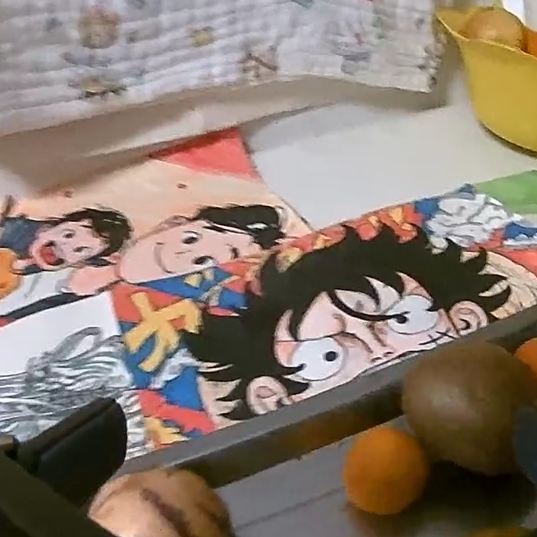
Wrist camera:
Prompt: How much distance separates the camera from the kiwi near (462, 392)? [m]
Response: 0.220 m.

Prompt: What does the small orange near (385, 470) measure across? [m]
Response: 0.033 m.

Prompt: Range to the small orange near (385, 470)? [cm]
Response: 21.9 cm.

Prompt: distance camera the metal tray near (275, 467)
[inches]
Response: 10.0 in.

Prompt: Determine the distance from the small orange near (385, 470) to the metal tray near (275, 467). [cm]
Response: 5.7 cm.

